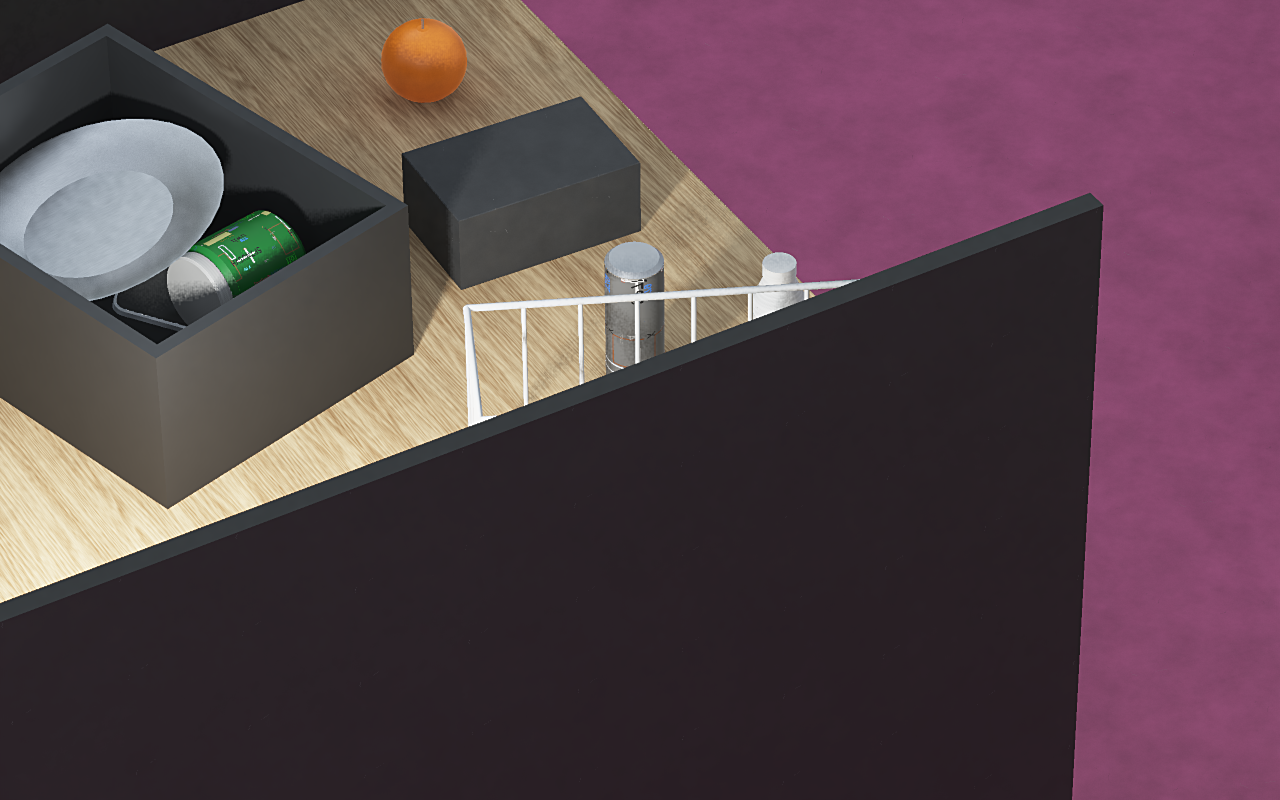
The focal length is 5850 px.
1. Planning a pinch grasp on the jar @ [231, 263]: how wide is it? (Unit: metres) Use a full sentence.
The jar @ [231, 263] measures 0.06 metres across.
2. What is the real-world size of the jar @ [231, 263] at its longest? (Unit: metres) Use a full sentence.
The longest side of the jar @ [231, 263] is approximately 0.12 metres.
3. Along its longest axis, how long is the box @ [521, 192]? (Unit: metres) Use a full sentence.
At full length, the box @ [521, 192] measures close to 0.22 metres.
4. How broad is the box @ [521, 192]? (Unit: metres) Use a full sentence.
The box @ [521, 192] measures 0.14 metres across.
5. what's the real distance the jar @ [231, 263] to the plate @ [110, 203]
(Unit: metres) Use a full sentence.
The straight-line distance between the jar @ [231, 263] and the plate @ [110, 203] is 0.17 metres.
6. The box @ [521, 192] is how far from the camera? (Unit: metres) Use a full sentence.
The box @ [521, 192] lies at roughly 5.34 metres from the camera.
